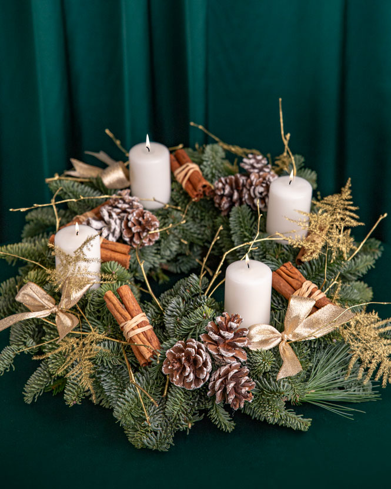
The white pillar candle at <150, 173> length (meters)?
0.107
Not the length, the width: how wide is the white pillar candle at <150, 173> (meters)?
0.058
Determine whether the cinnamon stick bundle at <126, 316> is wider than 0.02 metres. Answer yes or no.
yes
From end to end, how long is the cinnamon stick at <122, 319> (meters)?
0.102
Give me the longest visible dimension of the cinnamon stick bundle at <126, 316>. [meters]
0.102
What size is the frosted pine cone at <114, 215> along its longest edge (meters)?
0.065
